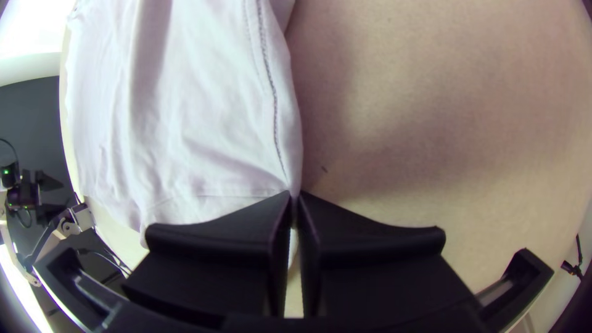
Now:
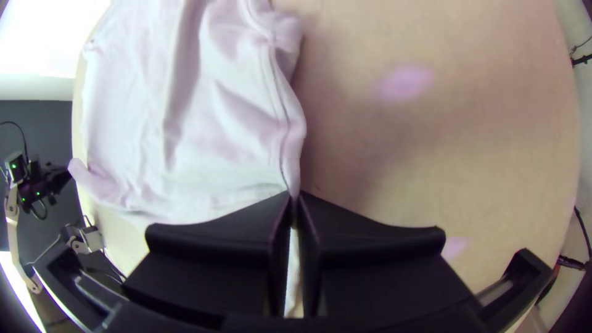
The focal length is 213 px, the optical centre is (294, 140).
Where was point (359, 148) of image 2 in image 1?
[382, 115]
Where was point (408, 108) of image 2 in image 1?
[448, 67]
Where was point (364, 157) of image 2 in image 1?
[388, 127]
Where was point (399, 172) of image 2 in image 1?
[433, 151]
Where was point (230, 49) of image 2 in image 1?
out of view
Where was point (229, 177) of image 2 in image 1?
[206, 149]
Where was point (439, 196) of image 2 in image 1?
[474, 185]
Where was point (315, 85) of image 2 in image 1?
[323, 25]
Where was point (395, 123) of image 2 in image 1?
[432, 85]
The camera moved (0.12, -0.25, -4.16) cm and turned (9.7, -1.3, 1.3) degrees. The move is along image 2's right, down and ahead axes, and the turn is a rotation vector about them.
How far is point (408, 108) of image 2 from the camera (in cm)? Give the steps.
In image 1: (448, 67)
Lens distortion: too large to triangulate
Estimated depth ~ 12.2 cm
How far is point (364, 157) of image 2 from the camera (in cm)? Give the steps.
In image 1: (388, 127)
Lens distortion: too large to triangulate
Estimated depth ~ 13.4 cm
